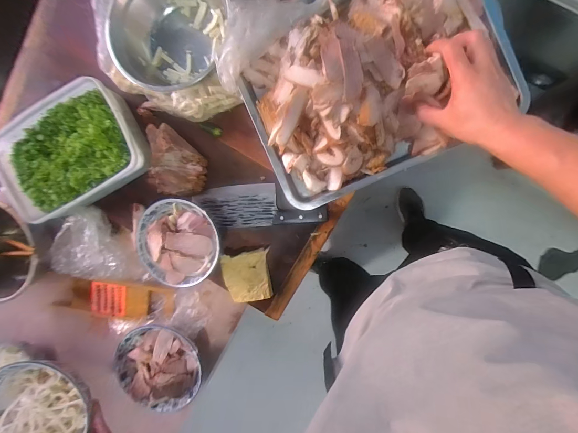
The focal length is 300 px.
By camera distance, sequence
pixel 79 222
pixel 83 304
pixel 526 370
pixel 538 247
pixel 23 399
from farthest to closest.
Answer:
pixel 538 247, pixel 83 304, pixel 79 222, pixel 23 399, pixel 526 370

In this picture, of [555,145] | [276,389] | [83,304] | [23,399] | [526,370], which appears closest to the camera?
[526,370]

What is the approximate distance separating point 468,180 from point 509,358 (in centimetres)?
137.4

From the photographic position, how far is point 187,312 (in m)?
0.721

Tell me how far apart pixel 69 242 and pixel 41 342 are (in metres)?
0.306

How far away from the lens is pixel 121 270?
76.7 centimetres

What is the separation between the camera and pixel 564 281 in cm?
141.9

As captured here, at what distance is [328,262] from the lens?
1409mm

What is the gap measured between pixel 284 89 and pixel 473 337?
403mm

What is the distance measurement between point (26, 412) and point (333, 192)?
0.733 meters

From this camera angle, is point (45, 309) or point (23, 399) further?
point (45, 309)

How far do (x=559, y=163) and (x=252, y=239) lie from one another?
1.735 ft

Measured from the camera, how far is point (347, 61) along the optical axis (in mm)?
417

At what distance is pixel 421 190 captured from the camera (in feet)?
4.771

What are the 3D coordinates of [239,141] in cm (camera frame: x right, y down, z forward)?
(-11.4, -17.3, 68.6)

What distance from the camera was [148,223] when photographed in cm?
66.0

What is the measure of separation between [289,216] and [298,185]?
14.3 cm

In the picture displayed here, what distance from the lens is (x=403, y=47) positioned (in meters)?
0.427

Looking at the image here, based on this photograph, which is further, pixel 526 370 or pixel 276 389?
pixel 276 389

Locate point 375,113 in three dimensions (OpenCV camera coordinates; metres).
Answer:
(0.124, -0.149, 0.428)

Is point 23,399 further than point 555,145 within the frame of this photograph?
Yes

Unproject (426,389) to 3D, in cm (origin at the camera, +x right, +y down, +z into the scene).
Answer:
(12.2, 15.3, 26.3)

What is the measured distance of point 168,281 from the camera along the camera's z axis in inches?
26.13
